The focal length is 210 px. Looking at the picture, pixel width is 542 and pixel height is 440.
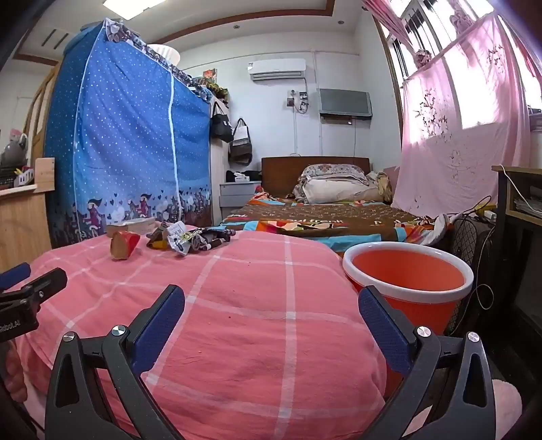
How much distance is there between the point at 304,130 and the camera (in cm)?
254.0

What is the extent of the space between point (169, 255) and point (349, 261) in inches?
11.88

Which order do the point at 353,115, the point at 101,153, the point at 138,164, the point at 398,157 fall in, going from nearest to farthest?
the point at 101,153 < the point at 138,164 < the point at 398,157 < the point at 353,115

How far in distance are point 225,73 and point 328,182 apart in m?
2.29

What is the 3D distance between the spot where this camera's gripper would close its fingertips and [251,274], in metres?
0.14

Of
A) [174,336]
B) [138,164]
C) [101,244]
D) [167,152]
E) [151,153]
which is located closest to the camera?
[174,336]

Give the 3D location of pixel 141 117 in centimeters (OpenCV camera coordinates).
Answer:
(-73.3, -62.4, 91.5)

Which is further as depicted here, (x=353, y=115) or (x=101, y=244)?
(x=353, y=115)

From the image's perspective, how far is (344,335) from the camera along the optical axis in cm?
17.3

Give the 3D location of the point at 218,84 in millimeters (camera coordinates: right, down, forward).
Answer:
(-746, -2125, 2531)

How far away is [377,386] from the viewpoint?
126 millimetres

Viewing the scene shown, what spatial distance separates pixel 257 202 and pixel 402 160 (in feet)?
4.76

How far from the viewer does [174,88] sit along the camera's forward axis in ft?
3.92

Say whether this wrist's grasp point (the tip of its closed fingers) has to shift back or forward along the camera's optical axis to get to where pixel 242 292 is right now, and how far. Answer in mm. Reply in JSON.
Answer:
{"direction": "forward", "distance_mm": 95}

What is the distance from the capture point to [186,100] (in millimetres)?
1392

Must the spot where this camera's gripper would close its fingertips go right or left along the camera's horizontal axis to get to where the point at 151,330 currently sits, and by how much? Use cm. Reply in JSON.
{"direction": "left", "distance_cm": 5.1}

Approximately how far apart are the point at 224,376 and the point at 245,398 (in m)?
0.03

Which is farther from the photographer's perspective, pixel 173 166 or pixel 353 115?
pixel 353 115

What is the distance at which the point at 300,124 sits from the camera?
2.53 m

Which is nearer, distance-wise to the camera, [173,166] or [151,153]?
[151,153]

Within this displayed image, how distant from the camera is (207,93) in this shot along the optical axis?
178.3 centimetres

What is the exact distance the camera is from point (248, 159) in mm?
2664

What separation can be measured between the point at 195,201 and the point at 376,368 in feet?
5.48

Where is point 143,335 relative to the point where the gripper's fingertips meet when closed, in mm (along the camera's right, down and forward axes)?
(-51, 8, -65)

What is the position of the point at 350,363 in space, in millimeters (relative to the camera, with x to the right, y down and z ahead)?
(72, 121, 144)

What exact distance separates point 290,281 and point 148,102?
1326 millimetres

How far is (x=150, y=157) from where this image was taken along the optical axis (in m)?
1.04
